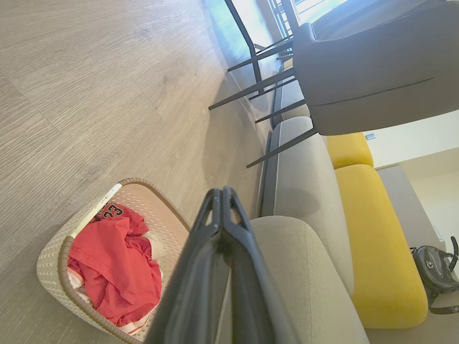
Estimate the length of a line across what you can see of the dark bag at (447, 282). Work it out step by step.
Physical span ≈ 38.9 cm
Opposite edges: (437, 248), (457, 312)
Apparent span = √((457 − 437)² + (312 − 248)²) = 67 px
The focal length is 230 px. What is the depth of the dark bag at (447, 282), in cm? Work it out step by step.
Distance = focal length × physical span ÷ apparent span = 230 × 38.9 ÷ 67 = 133.5 cm
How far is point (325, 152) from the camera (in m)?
1.59
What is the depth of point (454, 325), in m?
1.23
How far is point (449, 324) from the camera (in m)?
1.24
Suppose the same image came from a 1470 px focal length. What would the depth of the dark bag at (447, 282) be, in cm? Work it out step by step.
Distance = focal length × physical span ÷ apparent span = 1470 × 38.9 ÷ 67 = 853.5 cm
